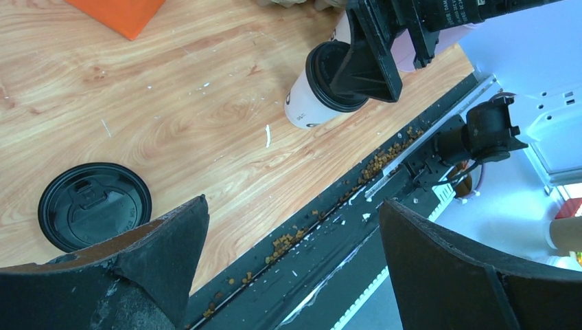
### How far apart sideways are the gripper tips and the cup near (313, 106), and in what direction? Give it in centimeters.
2.2 centimeters right

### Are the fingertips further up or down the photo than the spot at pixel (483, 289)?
up

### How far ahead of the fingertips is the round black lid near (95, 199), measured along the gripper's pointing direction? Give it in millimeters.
79 millimeters

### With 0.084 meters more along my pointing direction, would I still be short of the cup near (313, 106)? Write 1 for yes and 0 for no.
1

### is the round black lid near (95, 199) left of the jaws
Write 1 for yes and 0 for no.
1

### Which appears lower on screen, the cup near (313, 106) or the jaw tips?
the jaw tips

